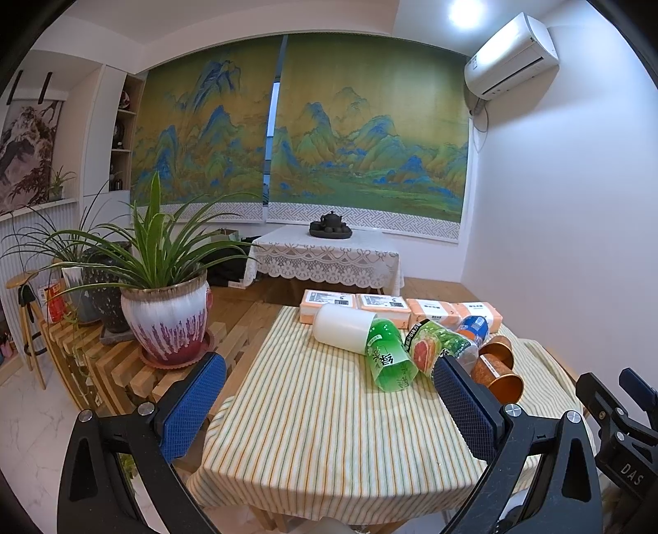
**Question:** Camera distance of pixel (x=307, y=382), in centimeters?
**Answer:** 34.8 centimeters.

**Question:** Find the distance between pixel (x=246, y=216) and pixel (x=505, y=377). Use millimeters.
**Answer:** 1890 millimeters.

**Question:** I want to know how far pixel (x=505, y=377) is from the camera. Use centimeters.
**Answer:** 27.9 centimeters.

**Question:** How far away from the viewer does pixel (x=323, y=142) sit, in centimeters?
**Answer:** 163.9 centimeters.

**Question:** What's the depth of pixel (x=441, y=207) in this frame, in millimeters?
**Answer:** 1736 millimeters.

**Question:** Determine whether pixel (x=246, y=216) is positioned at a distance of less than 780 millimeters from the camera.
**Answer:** No.

